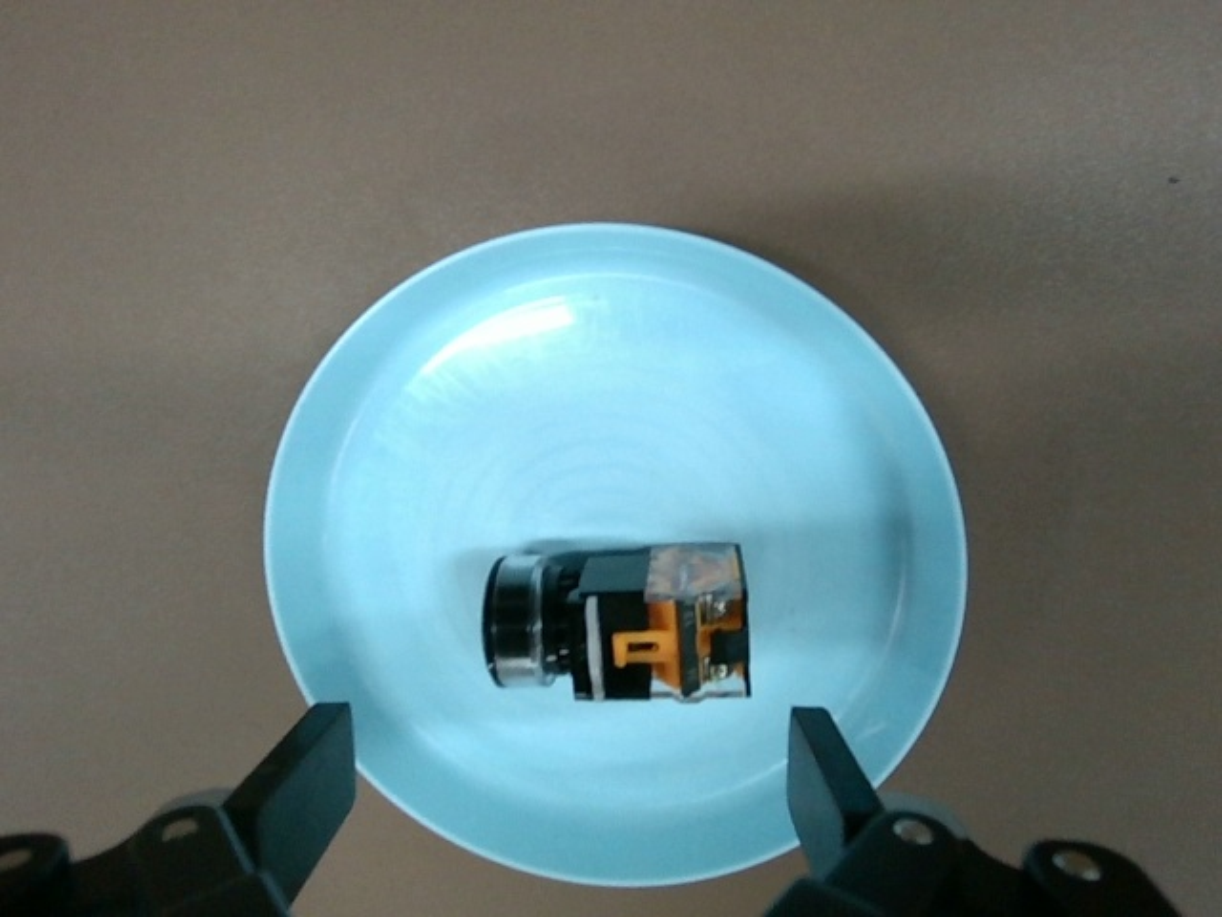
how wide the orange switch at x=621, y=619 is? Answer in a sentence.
The breadth of the orange switch at x=621, y=619 is about 39 millimetres.
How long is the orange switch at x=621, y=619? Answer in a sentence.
In real life, the orange switch at x=621, y=619 is about 65 millimetres long.
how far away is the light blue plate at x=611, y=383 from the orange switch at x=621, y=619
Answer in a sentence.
Going straight from the orange switch at x=621, y=619 to the light blue plate at x=611, y=383 covers 62 millimetres.
